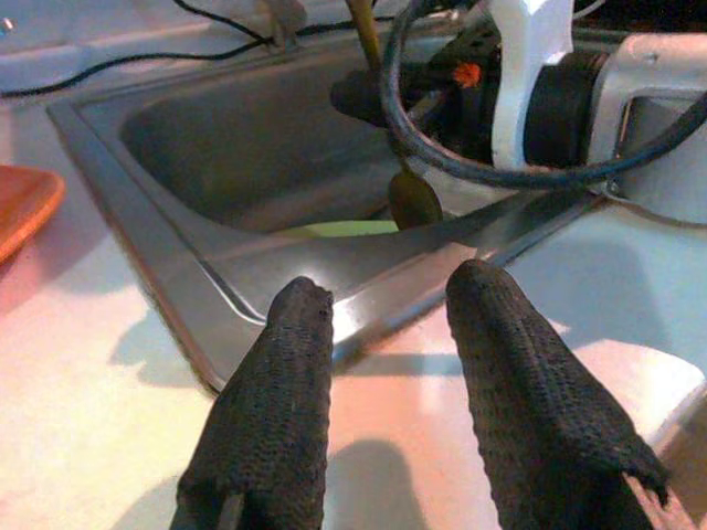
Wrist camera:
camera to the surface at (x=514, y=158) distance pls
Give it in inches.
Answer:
7.2
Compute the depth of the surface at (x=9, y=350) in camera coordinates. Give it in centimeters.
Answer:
15.0
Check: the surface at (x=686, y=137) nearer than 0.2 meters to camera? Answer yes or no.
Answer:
yes
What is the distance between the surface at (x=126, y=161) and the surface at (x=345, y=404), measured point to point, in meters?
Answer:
0.235
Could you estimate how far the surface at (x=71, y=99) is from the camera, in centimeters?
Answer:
39.0
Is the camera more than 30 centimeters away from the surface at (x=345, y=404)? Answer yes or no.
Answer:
no
